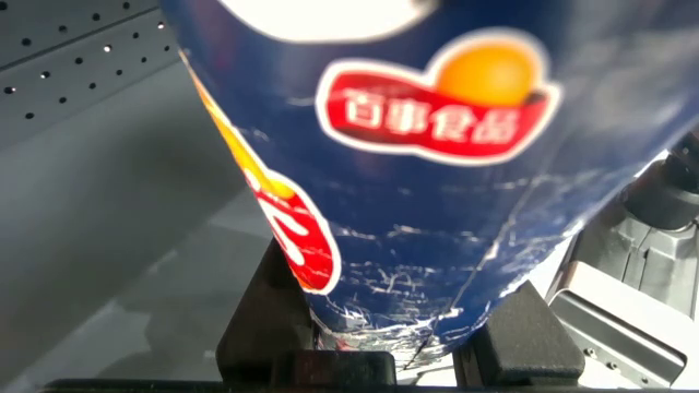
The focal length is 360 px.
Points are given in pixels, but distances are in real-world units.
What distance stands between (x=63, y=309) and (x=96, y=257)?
3.5 centimetres

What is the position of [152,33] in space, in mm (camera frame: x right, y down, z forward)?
(-170, -147, 307)

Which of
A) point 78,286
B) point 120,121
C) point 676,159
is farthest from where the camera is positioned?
point 676,159

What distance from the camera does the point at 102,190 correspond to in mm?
253

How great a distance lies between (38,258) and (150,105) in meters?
0.147

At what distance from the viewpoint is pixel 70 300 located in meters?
0.212

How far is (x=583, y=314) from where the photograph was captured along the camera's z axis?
0.382 meters

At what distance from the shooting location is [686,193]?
39.1 cm

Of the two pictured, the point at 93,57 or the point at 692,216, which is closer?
the point at 93,57

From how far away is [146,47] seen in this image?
0.311m

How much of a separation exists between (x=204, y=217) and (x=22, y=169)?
0.423ft

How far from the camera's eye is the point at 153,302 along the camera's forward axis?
0.730 feet

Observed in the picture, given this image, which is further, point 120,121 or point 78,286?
point 120,121

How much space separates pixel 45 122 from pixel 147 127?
72 millimetres

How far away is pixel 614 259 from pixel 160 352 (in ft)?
1.546

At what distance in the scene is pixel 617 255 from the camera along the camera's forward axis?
419 mm

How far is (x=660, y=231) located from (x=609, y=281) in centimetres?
10.2

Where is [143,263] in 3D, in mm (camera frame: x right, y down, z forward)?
(-134, 40, 233)

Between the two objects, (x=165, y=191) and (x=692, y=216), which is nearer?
(x=165, y=191)

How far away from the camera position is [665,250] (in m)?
0.423

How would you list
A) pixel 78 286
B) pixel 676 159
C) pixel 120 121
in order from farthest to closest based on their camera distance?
pixel 676 159
pixel 120 121
pixel 78 286

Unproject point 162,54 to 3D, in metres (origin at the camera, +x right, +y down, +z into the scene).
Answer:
(-0.171, -0.137, 0.327)

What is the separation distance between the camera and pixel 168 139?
29.0cm
